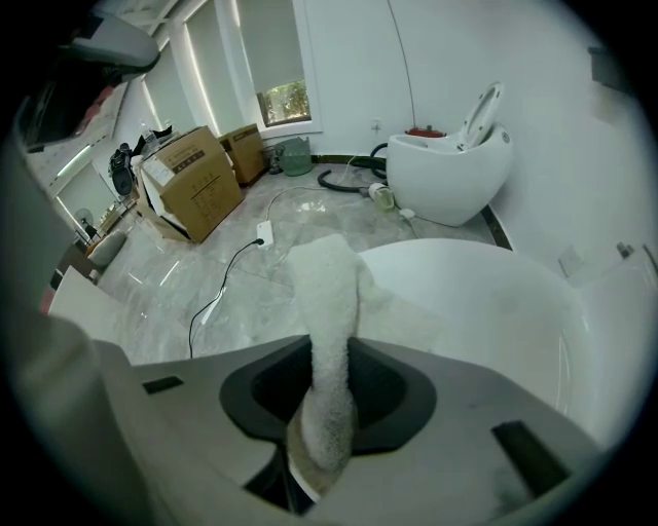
1. I'm wondering how far the surface at (279, 273) is from the surface at (343, 192).
79.5 centimeters.
2. From the viewpoint of this shot, is the surface at (239, 127) under 90 centimeters away?
No.
3. What's the distance from my viewpoint to the surface at (343, 192)?
114.1 centimeters.
4. What's the camera depth reading for the surface at (279, 273)?
72.0 centimeters.
5. Guess how far the surface at (433, 194) is from the lens.
69.3 centimeters.
6. Would you say the surface at (349, 120) is behind the surface at (301, 234), depth-wise, from the camera's view?
Yes.
7. I want to know how far the surface at (208, 271) is from the camera.
77.5 centimeters.
8. How far is the surface at (239, 127) to the surface at (433, 194)?
251.0 centimeters.
